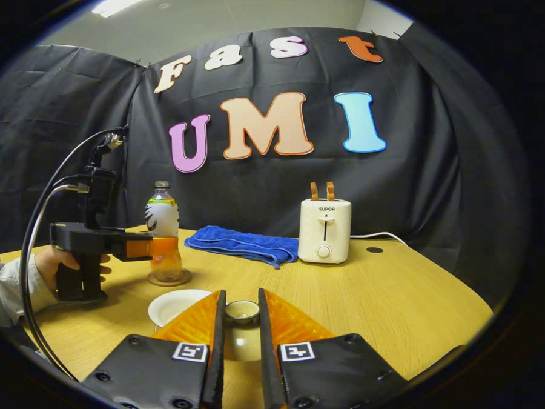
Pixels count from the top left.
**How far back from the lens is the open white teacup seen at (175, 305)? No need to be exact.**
17 cm

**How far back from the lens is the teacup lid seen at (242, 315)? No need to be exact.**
11 cm

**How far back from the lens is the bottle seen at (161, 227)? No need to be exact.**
30 cm

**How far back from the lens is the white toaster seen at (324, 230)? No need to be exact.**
45 cm

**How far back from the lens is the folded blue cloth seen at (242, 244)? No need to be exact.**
55 cm

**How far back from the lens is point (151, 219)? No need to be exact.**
29 cm

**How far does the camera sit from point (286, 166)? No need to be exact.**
78 cm

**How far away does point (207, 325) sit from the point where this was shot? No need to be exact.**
8 cm

